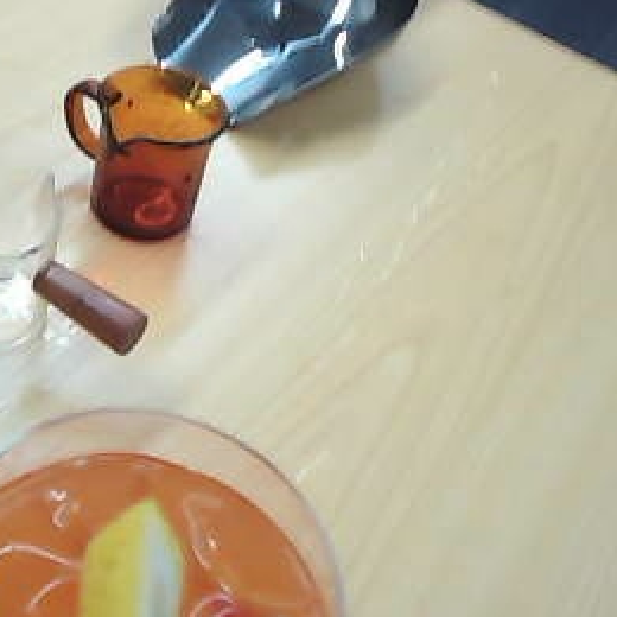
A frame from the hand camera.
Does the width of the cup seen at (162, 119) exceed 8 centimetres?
No

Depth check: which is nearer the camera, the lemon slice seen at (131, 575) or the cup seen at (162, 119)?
The lemon slice

